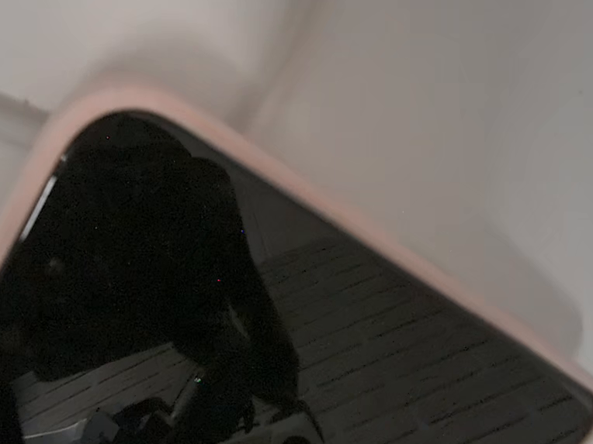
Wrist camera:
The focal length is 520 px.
Tell me how far into the scene the phone @ column 271, row 315 sits, measured from the camera. [centimetres] Spell it out. Ten centimetres
Tell me the distance from the viewpoint to the point at column 202, row 182. [centimetres] Spell it out. Nine centimetres
From this vantage point, how far off is the point at column 390, row 72 in centimetres? Spell it out. Eleven centimetres
If I'm looking through this camera, how far away is the point at column 266, row 241 in centimetres? Spell it out. Nine centimetres
How far into the scene is the point at column 277, row 137, counting from the camera in centimetres? Spell it out. Eleven centimetres
Calculate the distance from the phone @ column 271, row 315 to the point at column 456, row 256. [centimetres] Spell it out. Six centimetres
